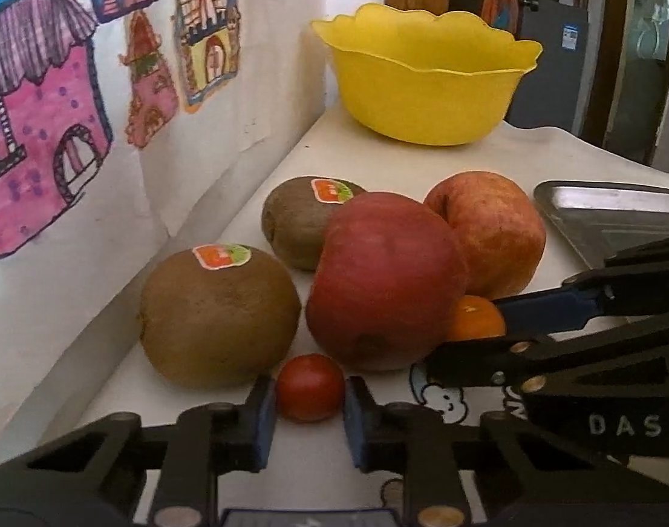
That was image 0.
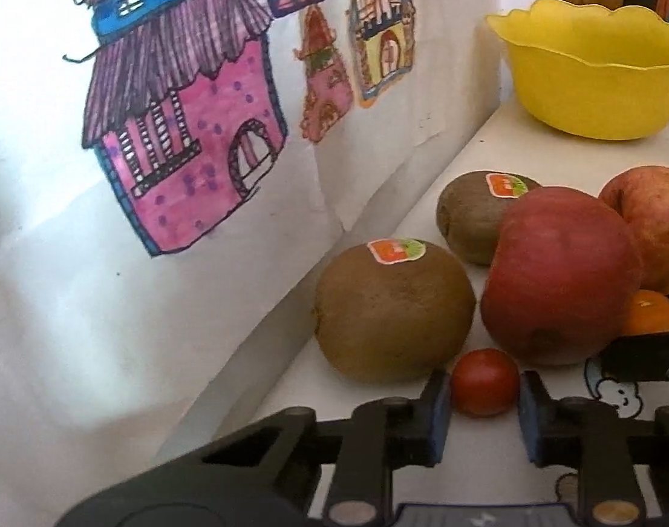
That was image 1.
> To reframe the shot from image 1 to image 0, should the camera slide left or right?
Right.
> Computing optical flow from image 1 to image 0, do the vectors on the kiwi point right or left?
Left.
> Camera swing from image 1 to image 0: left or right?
Right.
